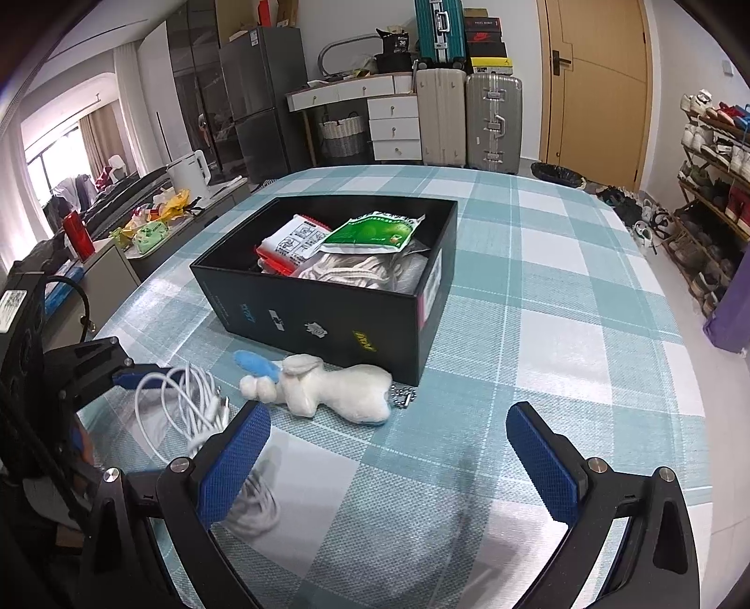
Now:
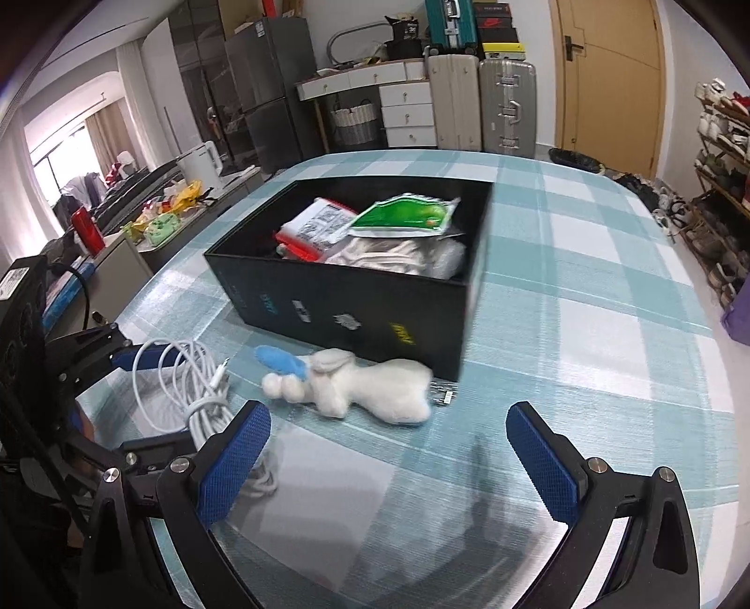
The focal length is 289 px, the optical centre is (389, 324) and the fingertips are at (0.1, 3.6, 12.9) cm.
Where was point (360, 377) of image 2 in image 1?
[328, 380]
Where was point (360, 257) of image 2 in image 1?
[328, 272]
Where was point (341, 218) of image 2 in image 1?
[315, 234]
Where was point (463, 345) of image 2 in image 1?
[421, 352]
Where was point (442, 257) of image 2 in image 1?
[408, 272]
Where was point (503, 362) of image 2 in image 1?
[463, 369]
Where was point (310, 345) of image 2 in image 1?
[283, 351]
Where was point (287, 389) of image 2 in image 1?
[261, 390]
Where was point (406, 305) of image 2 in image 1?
[367, 316]
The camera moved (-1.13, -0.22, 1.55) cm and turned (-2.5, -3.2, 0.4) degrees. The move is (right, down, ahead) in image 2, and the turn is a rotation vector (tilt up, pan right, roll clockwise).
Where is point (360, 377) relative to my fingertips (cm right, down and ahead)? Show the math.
In image 1: (328, 380)
Lens distortion: too large to triangulate
Depth ~ 14.5 cm
Right of the camera = (x - centre x) * depth / focal length = (360 - 389) * 14.5 / 289 = -1.5 cm
Down from the camera = (y - centre y) * depth / focal length = (377 - 324) * 14.5 / 289 = 2.7 cm
Offset = (right, down, depth) - fingertips = (-1.5, 2.7, 14.5) - (0.1, 3.6, 12.9) = (-1.6, -0.9, 1.6) cm
Between the fingers? no
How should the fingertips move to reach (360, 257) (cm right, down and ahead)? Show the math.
In image 1: (328, 272)
Lens distortion: too large to triangulate
Depth ~ 15.2 cm
Right of the camera = (x - centre x) * depth / focal length = (360 - 389) * 15.2 / 289 = -1.5 cm
Down from the camera = (y - centre y) * depth / focal length = (257 - 324) * 15.2 / 289 = -3.5 cm
Offset = (right, down, depth) - fingertips = (-1.5, -3.5, 15.2) - (0.1, 3.6, 12.9) = (-1.6, -7.1, 2.3) cm
Between the fingers? no
